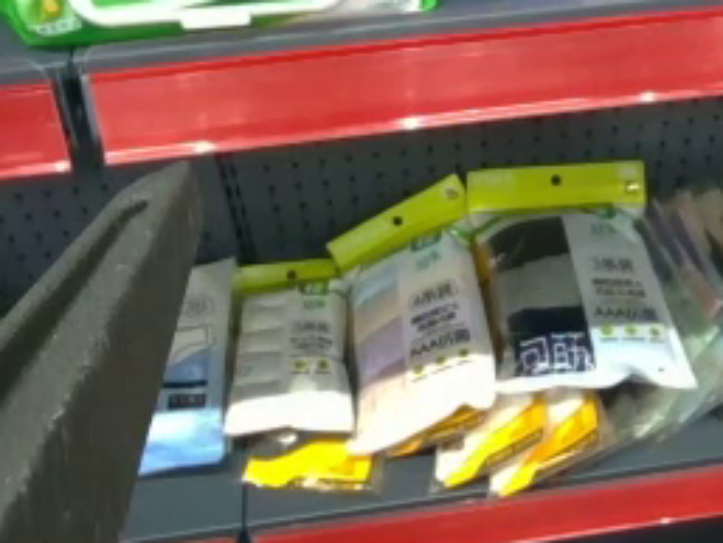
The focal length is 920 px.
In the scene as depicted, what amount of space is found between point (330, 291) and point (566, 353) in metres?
0.23

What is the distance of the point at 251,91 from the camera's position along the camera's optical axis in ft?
1.34

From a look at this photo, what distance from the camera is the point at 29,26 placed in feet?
1.34

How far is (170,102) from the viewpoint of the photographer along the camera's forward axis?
0.41 m

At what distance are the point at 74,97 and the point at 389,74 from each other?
0.14m

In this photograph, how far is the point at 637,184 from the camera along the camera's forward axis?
0.78 m

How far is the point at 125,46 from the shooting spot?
40.8 cm

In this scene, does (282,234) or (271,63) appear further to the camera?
(282,234)

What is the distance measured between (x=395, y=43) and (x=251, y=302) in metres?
0.43

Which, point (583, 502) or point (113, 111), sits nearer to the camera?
point (113, 111)

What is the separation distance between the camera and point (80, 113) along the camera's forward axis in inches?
16.49

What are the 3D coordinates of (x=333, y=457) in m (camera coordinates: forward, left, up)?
(0.726, 0.021, -0.143)

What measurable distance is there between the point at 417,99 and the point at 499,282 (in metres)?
0.33

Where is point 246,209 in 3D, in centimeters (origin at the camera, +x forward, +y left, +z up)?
(84.4, 10.3, 5.6)

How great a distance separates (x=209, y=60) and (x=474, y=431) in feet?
1.26

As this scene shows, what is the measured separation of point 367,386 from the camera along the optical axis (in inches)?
28.64

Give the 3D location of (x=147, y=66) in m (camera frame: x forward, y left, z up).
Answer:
(0.405, 0.091, 0.088)

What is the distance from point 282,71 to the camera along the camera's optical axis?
0.41 meters

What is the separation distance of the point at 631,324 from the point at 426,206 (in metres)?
0.21

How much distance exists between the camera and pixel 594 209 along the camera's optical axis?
2.519 feet
